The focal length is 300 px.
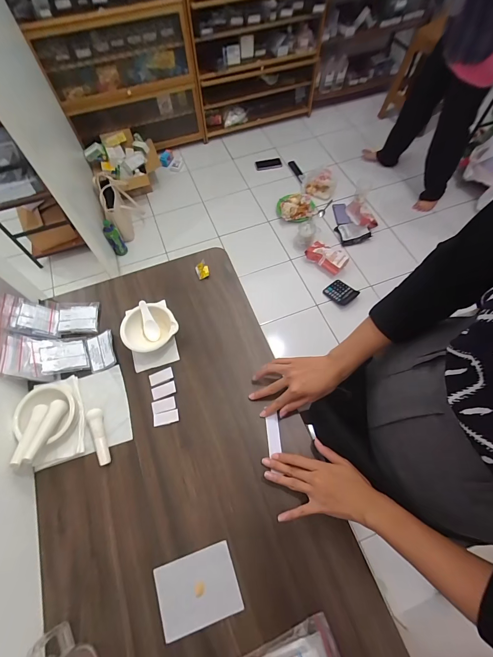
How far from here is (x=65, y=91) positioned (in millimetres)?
1592

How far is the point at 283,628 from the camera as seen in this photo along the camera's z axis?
1.317ft

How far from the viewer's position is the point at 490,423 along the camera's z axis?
271 millimetres

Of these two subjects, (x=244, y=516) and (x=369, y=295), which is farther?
(x=369, y=295)

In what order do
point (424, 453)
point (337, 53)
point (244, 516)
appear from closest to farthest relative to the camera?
1. point (424, 453)
2. point (244, 516)
3. point (337, 53)

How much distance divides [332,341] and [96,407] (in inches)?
48.03

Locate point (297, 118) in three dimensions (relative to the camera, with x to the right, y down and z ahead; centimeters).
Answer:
(38.5, -158.8, 225.7)

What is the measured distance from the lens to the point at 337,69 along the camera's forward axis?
7.180 ft

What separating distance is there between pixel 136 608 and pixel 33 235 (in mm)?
1627

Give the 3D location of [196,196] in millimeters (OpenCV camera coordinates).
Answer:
(-310, -815, 1852)

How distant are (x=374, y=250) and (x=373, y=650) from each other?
63.10 inches

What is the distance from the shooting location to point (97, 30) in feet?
5.031

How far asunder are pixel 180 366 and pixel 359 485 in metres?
0.351

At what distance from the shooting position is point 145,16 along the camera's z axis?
154.7 centimetres

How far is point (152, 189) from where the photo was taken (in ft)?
6.032

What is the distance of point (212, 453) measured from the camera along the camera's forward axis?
0.510 m

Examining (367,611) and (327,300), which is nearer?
(367,611)

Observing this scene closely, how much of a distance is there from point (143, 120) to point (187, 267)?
1.740 meters

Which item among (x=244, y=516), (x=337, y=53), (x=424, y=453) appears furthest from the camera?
(x=337, y=53)

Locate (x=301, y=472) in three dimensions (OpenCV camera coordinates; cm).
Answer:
(8.6, 22.4, 46.6)

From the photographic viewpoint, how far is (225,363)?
57.0 centimetres

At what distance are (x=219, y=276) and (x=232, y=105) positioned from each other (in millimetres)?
1961

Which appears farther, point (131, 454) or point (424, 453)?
point (131, 454)
